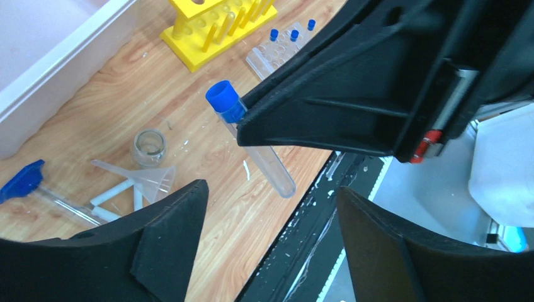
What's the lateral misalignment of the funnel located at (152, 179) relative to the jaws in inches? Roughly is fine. 7in left
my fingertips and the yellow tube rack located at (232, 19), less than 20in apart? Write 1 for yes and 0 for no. 1
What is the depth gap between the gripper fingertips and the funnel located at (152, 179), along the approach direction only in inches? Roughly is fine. 5in
